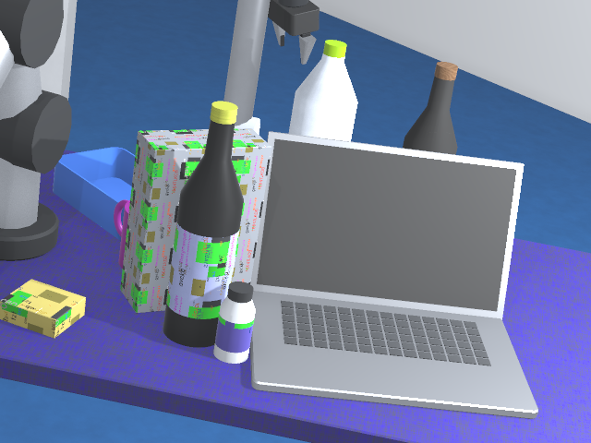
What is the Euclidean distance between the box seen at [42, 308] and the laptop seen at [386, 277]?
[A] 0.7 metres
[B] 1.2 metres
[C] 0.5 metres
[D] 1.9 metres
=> [C]
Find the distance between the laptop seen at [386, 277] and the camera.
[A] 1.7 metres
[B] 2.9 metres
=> [A]
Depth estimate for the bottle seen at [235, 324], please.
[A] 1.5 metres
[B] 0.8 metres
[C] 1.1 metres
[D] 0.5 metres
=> [A]
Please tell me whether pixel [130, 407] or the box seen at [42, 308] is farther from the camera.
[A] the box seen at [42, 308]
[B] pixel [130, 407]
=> [B]
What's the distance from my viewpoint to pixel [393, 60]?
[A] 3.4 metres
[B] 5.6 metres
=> [B]
